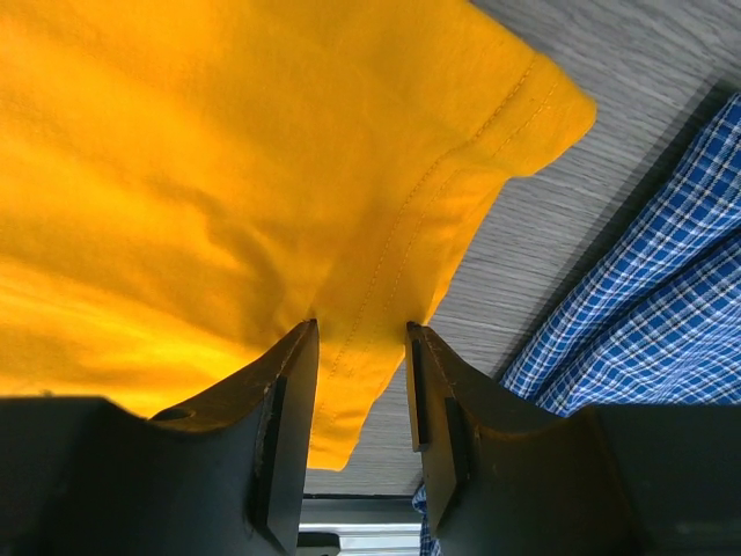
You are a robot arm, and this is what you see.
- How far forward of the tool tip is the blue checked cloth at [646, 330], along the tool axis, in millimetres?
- 9mm
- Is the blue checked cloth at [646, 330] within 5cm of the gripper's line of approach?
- No
